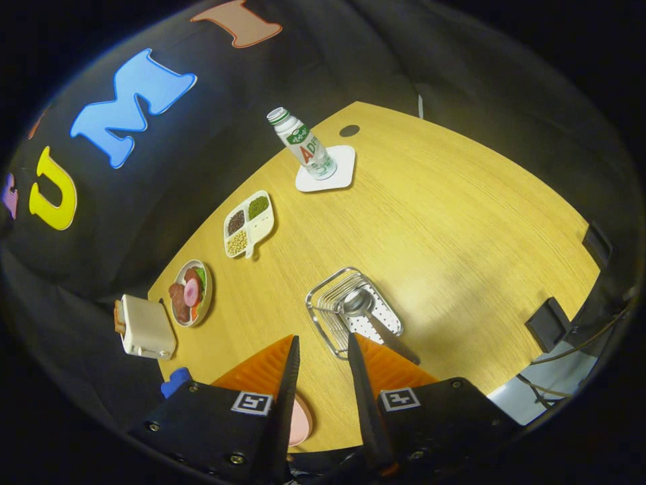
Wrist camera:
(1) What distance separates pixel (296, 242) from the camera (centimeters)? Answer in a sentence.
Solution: From the viewpoint of this photo, pixel (296, 242) is 41.4 centimeters away.
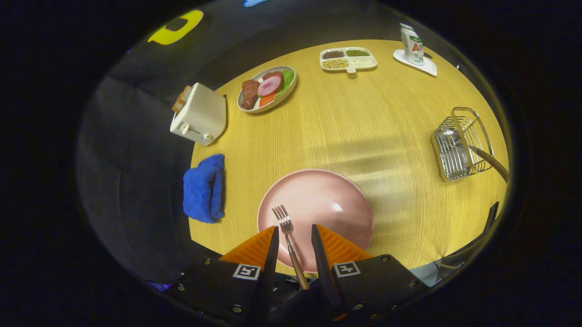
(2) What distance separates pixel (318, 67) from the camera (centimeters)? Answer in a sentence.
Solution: From the viewpoint of this photo, pixel (318, 67) is 32.8 centimeters away.
